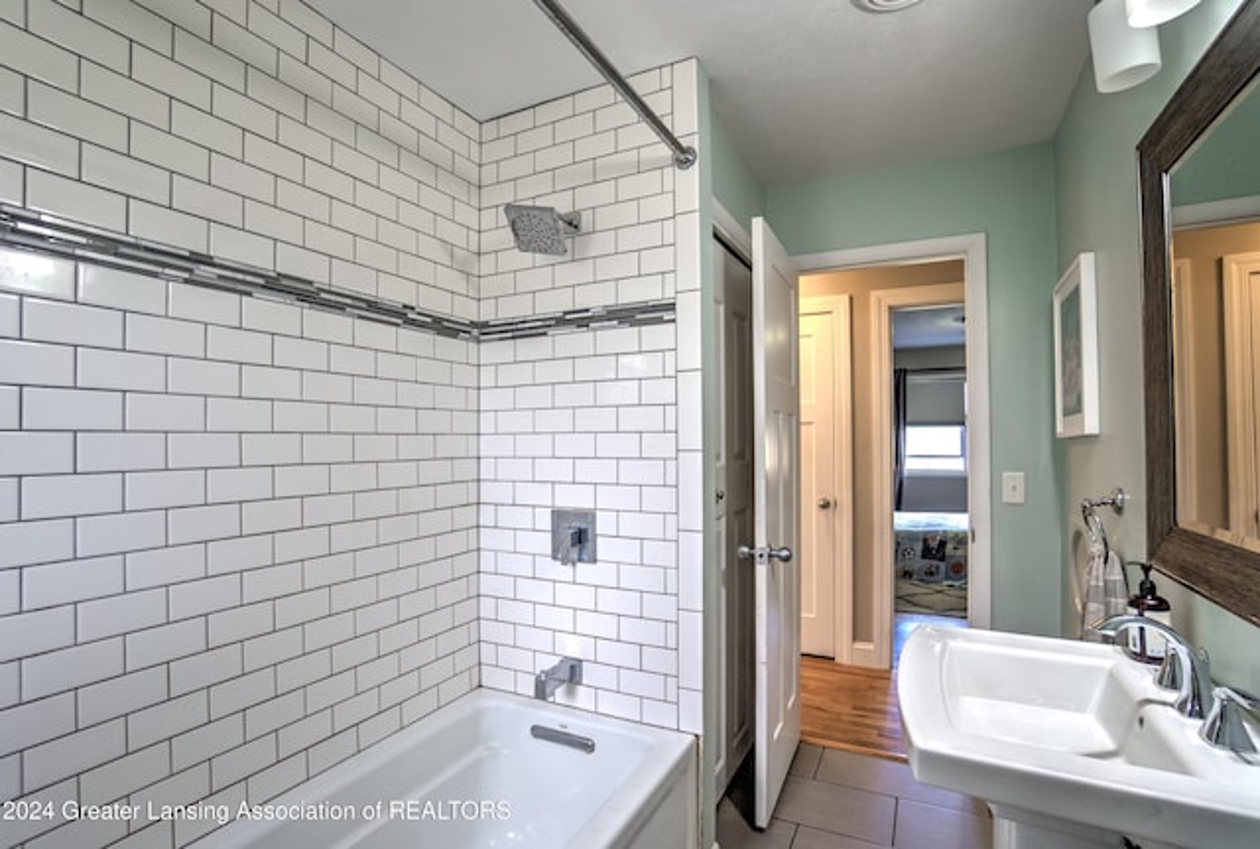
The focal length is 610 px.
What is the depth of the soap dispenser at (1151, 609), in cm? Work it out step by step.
Edges: (1150, 565), (1142, 659)
Real span ≈ 19.4 cm
Span in the image = √((1150 − 1142)² + (659 − 565)²) = 94 px
Distance from the camera = focal length × real span / span in the image = 610 × 19.4 / 94 = 125.9 cm
